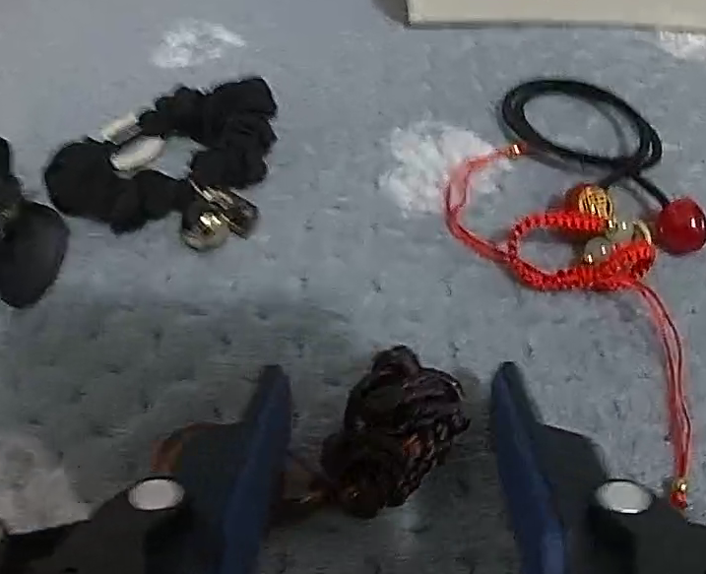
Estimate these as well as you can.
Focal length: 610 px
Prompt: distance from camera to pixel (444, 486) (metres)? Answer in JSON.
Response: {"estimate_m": 0.122}

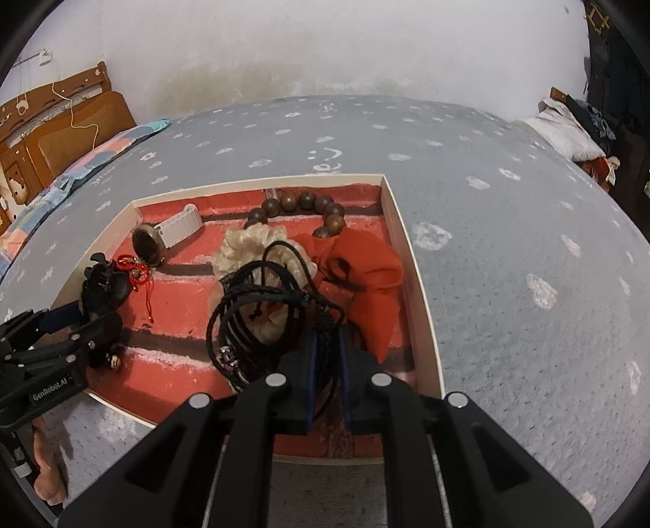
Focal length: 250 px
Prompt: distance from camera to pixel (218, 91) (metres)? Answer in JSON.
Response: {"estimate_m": 0.978}

